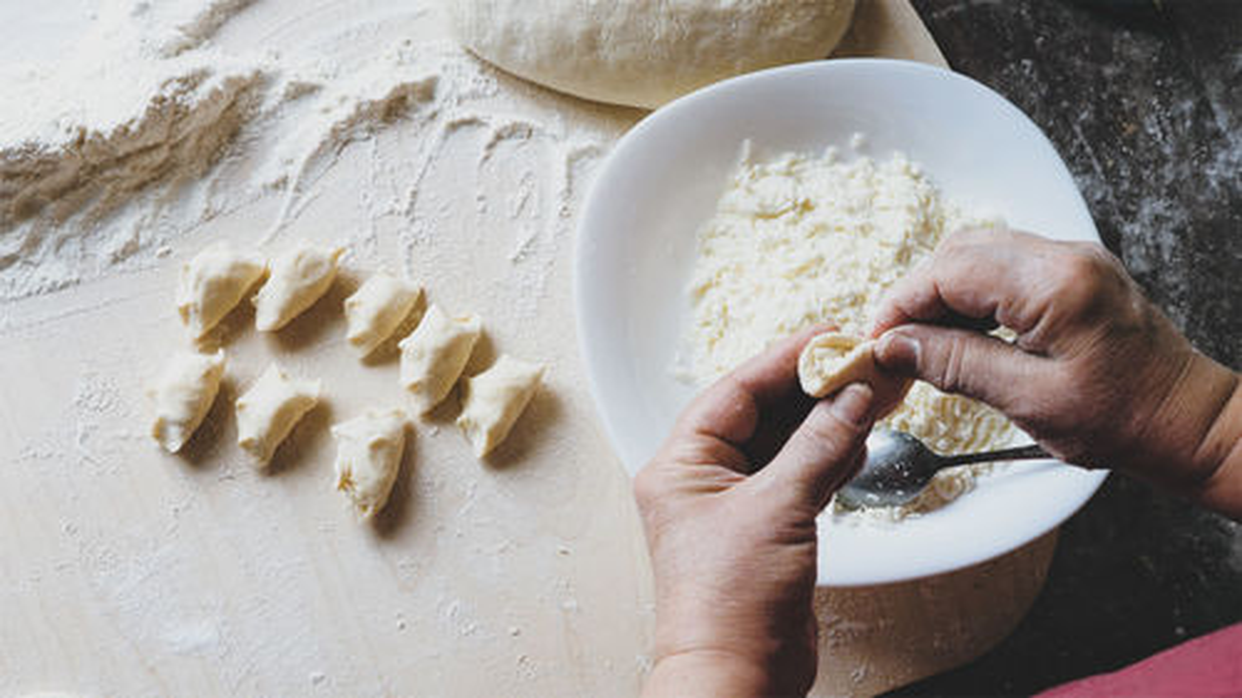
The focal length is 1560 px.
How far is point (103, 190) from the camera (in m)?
0.809
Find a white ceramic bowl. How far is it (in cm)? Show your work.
Position in the image: (689, 194)
Edge pixels: (659, 110), (1066, 517)
Span in pixels = √((1066 - 659)² + (517 - 110)²) = 576 px
Physical span ≈ 28.3 cm
Distance = focal length · physical span / span in pixels = 1560 · 28.3 / 576 = 76.6 cm
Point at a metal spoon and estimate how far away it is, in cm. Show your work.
Position in the image: (910, 468)
Edge pixels: (838, 493), (1044, 450)
Span in pixels = √((1044 - 838)² + (493 - 450)²) = 210 px
Physical span ≈ 9.6 cm
Distance = focal length · physical span / span in pixels = 1560 · 9.6 / 210 = 71.3 cm
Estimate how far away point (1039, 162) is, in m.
0.757
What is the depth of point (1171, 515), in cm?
86.4
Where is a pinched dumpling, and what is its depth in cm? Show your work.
Position in the image: (848, 368)
Edge pixels: (801, 353), (907, 391)
Span in pixels = √((907 - 801)² + (391 - 353)²) = 113 px
Physical span ≈ 4.6 cm
Distance = focal length · physical span / span in pixels = 1560 · 4.6 / 113 = 63.5 cm
